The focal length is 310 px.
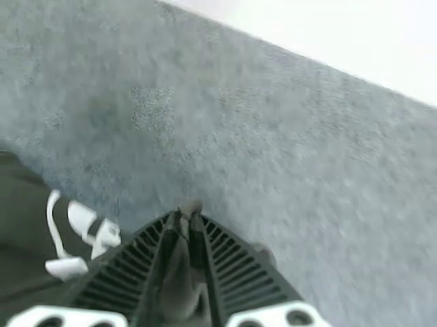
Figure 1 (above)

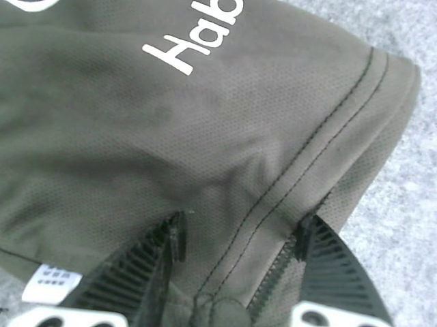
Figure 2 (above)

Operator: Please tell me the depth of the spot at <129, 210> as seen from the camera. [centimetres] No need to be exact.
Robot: 12cm, roughly.
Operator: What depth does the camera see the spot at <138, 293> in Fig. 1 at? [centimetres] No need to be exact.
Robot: Roughly 9cm.
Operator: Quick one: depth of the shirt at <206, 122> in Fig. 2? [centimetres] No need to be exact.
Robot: Depth: 11cm.
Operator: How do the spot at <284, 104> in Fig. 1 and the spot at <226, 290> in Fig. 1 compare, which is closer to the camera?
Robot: The spot at <226, 290> in Fig. 1 is nearer.
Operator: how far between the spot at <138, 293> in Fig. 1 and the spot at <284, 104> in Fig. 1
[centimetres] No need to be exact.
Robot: Looks like 25cm.
